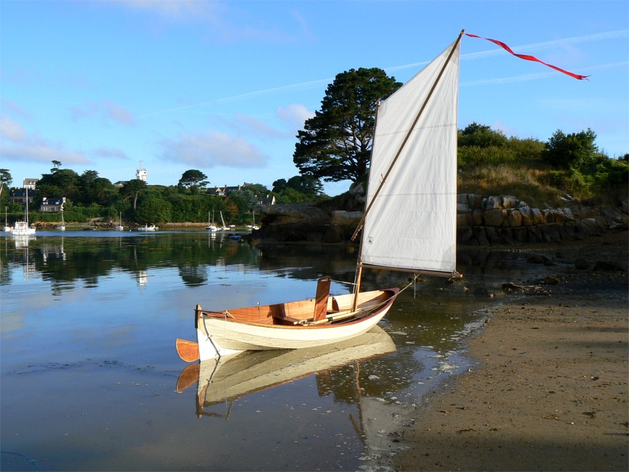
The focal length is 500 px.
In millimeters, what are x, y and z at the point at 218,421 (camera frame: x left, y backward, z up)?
(1782, -9359, -3436)

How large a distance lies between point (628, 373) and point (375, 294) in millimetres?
8758

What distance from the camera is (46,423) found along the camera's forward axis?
929 centimetres

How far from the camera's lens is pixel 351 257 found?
42.3 meters

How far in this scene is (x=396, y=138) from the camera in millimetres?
15086

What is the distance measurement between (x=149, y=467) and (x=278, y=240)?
185 ft

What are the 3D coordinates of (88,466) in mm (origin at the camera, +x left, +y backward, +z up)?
(3439, -7660, -3499)

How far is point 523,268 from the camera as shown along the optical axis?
30062 millimetres

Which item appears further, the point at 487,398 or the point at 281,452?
the point at 487,398

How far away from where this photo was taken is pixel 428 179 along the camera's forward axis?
48.3 feet

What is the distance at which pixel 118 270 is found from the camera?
35688mm

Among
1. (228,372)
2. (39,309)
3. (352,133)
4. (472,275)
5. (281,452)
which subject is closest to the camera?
(281,452)

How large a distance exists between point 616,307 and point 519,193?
94.2ft

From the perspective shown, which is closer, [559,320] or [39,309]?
[559,320]

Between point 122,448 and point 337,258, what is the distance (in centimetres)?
3414

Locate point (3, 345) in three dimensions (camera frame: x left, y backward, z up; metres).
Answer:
(9.14, -14.82, -3.21)

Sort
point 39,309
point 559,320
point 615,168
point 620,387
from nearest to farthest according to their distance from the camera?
point 620,387, point 559,320, point 39,309, point 615,168

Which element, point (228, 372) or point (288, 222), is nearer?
point (228, 372)

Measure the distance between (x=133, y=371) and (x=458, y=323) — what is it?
10303 mm

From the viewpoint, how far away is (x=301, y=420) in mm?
9234

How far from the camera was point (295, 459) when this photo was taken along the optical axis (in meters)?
7.66

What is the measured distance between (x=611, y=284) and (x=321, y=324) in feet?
49.2

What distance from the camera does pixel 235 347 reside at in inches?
527
